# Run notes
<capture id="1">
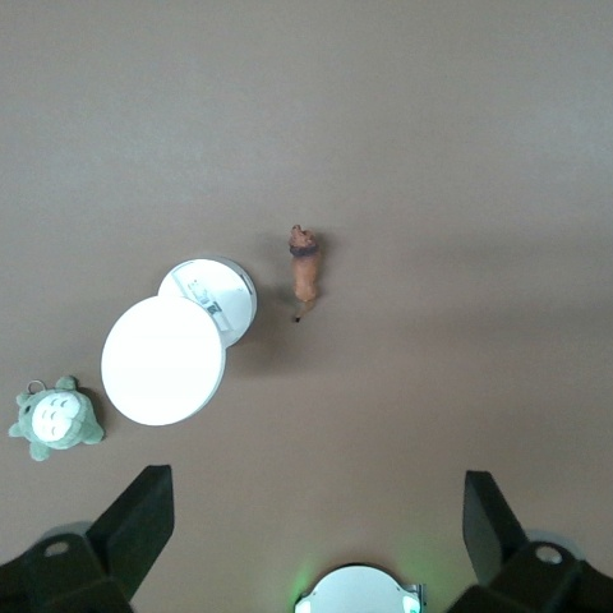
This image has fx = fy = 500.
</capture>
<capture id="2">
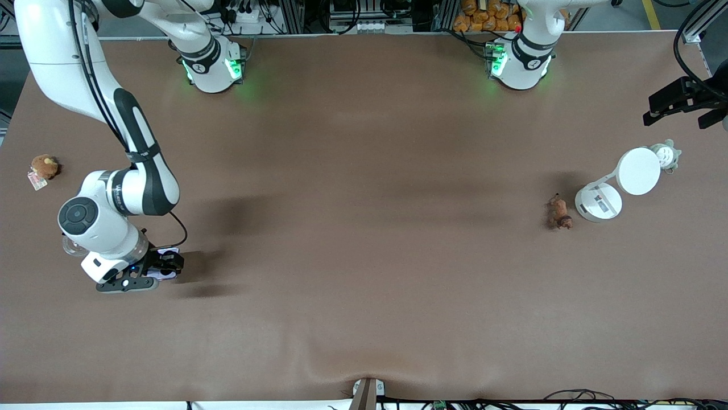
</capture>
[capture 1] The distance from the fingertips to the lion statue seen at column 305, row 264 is 43.0 cm.
